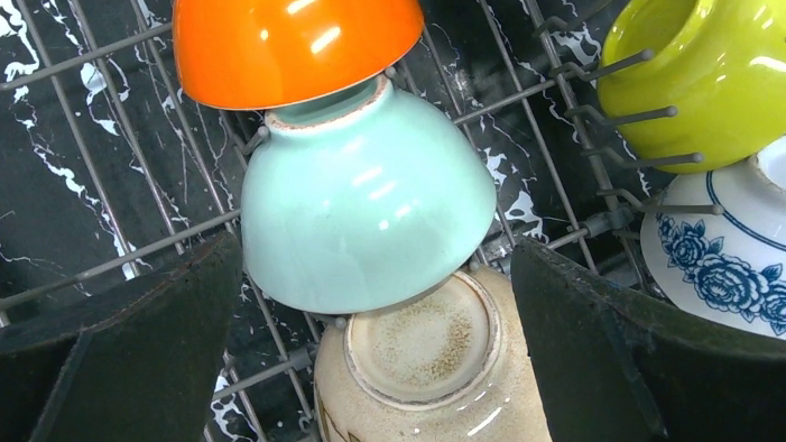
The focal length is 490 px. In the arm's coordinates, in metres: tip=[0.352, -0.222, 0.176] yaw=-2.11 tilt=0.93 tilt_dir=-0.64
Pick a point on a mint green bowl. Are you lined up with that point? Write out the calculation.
Mint green bowl: at (369, 193)
Going straight down, the gripper lands at: (365, 239)
Error right in the image ≈ 0.001 m
Error up in the image ≈ 0.017 m
Image right, in the arm's axes = (cos(yaw), sin(yaw)) = (cos(-2.11), sin(-2.11)) = (-0.513, -0.858)
Image up, in the arm's axes = (-sin(yaw), cos(yaw)) = (0.858, -0.513)
Move = error right · image right + error up · image up = 0.001 · (-0.513, -0.858) + 0.017 · (0.858, -0.513) = (0.014, -0.010) m
Goal = tip + move = (0.352, -0.222) + (0.014, -0.010) = (0.366, -0.232) m
Distance to move = √(0.014² + (-0.010)²) = 0.017 m
Lined up (within 0.02 m)? 0.017 < 0.02, so yes
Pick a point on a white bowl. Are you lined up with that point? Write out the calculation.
White bowl: at (759, 267)
Going straight down, the gripper lands at: (365, 239)
Error right in the image ≈ 0.157 m
Error up in the image ≈ -0.012 m
Image right, in the arm's axes = (cos(yaw), sin(yaw)) = (cos(-2.11), sin(-2.11)) = (-0.513, -0.858)
Image up, in the arm's axes = (-sin(yaw), cos(yaw)) = (0.858, -0.513)
Move = error right · image right + error up · image up = 0.157 · (-0.513, -0.858) + (-0.012) · (0.858, -0.513) = (-0.091, -0.129) m
Goal = tip + move = (0.352, -0.222) + (-0.091, -0.129) = (0.261, -0.351) m
Distance to move = √((-0.091)² + (-0.129)²) = 0.158 m
Lined up (within 0.02 m)? 0.158 ≥ 0.02, so no
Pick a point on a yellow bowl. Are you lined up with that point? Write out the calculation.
Yellow bowl: at (746, 17)
Going straight down, the gripper lands at: (365, 239)
Error right in the image ≈ 0.148 m
Error up in the image ≈ 0.085 m
Image right, in the arm's axes = (cos(yaw), sin(yaw)) = (cos(-2.11), sin(-2.11)) = (-0.513, -0.858)
Image up, in the arm's axes = (-sin(yaw), cos(yaw)) = (0.858, -0.513)
Move = error right · image right + error up · image up = 0.148 · (-0.513, -0.858) + 0.085 · (0.858, -0.513) = (-0.003, -0.171) m
Goal = tip + move = (0.352, -0.222) + (-0.003, -0.171) = (0.349, -0.393) m
Distance to move = √((-0.003)² + (-0.171)²) = 0.171 m
Lined up (within 0.02 m)? 0.171 ≥ 0.02, so no
